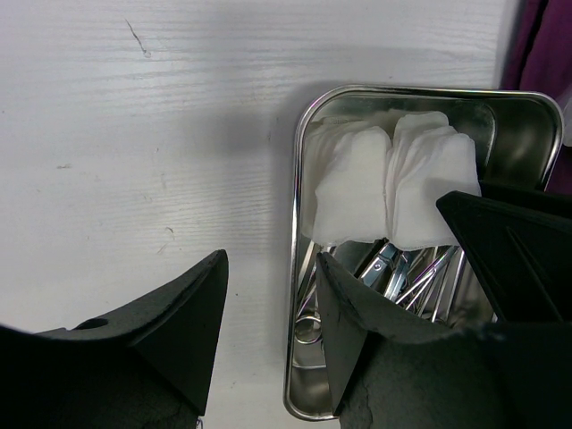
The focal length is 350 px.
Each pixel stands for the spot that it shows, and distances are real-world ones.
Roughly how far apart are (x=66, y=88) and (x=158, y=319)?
0.175 m

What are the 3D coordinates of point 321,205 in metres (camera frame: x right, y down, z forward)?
(0.022, -0.008, 0.210)

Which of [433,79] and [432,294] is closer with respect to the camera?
[433,79]

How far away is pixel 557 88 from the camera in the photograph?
0.226 meters

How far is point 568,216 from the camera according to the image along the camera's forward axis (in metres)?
0.186

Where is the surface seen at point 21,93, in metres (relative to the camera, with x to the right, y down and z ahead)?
(-0.144, -0.068, 0.190)

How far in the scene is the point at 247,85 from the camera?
20.7cm

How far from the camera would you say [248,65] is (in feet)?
0.667

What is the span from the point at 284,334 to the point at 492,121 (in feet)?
0.723

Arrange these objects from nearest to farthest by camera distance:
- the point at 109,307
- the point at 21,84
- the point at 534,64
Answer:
the point at 21,84, the point at 534,64, the point at 109,307

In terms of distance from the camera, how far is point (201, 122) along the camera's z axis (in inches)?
8.33

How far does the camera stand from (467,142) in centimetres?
21.3

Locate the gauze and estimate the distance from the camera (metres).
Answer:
(394, 184), 0.213 metres

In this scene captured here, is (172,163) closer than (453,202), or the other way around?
(453,202)

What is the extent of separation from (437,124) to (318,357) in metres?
0.205

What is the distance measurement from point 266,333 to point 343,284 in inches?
7.73

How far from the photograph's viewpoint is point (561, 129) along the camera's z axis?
0.658ft

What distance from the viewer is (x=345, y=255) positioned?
264 mm
